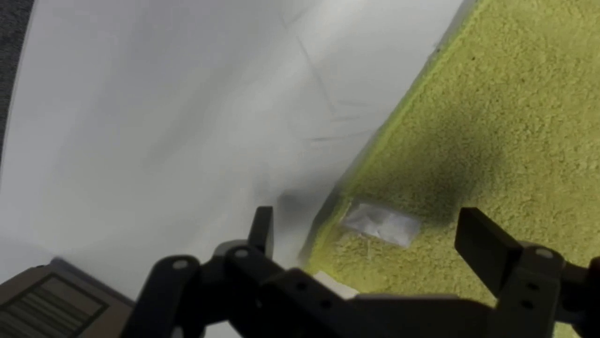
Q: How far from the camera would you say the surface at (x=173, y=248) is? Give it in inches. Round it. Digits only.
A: 8
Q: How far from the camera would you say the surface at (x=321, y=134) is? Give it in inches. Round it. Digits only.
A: 7
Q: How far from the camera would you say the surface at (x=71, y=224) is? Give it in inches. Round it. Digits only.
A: 8
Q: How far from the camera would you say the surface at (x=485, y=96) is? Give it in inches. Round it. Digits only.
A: 6
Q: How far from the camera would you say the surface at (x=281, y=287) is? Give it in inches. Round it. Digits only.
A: 4
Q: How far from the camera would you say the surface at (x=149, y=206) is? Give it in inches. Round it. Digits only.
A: 8
